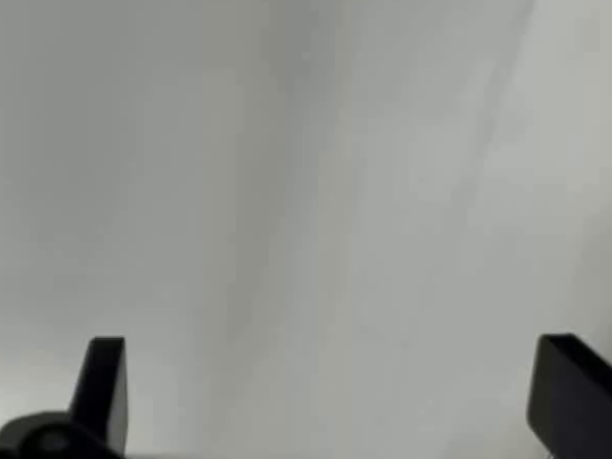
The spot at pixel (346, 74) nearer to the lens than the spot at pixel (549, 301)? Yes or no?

yes

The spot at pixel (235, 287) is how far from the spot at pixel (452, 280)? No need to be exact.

17 centimetres

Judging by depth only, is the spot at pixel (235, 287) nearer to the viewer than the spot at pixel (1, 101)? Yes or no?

no

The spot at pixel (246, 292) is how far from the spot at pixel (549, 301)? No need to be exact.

26 centimetres

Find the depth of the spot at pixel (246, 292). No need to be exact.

52 centimetres

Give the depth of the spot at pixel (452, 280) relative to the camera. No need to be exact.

59 centimetres

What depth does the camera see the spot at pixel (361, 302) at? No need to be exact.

57 centimetres

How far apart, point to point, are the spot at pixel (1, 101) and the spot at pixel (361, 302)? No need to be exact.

29 centimetres

